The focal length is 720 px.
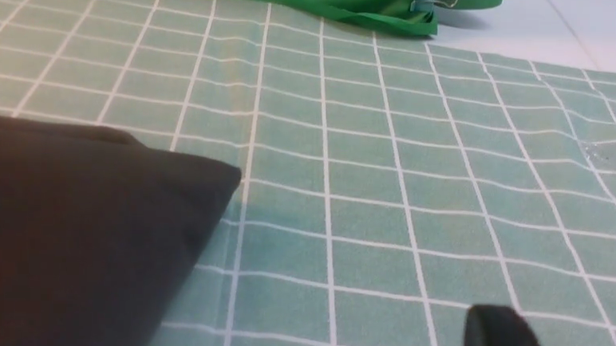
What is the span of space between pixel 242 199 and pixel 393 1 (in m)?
0.344

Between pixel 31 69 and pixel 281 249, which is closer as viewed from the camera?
pixel 281 249

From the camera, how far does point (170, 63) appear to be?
543 millimetres

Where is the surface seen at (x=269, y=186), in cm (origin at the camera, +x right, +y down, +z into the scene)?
(-2.3, 0.8, 43.0)

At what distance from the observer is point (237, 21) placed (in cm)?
63.0

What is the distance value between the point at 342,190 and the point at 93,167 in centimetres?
14.6

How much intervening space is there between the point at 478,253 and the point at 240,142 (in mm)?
165

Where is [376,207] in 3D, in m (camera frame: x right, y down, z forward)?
(0.041, 0.021, 0.431)

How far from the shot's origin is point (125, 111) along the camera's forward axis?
473 mm

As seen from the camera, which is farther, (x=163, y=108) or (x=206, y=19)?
(x=206, y=19)

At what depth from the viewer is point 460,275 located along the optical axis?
391 millimetres

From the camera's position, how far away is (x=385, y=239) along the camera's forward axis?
1.333 ft

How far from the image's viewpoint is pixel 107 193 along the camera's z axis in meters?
0.386

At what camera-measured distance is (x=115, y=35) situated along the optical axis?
56.7cm

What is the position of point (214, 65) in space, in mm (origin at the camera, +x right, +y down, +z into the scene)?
(-72, -82, 553)

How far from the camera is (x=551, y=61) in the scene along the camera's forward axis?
2.203 feet

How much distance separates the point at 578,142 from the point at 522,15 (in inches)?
10.43

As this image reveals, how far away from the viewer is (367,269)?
0.382 meters

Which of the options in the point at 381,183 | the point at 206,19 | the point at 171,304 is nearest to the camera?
the point at 171,304

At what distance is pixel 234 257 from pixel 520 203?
19.5 centimetres

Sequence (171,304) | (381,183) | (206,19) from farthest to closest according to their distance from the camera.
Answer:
(206,19)
(381,183)
(171,304)

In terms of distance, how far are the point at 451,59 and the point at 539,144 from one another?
143 millimetres

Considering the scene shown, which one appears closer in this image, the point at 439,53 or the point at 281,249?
the point at 281,249
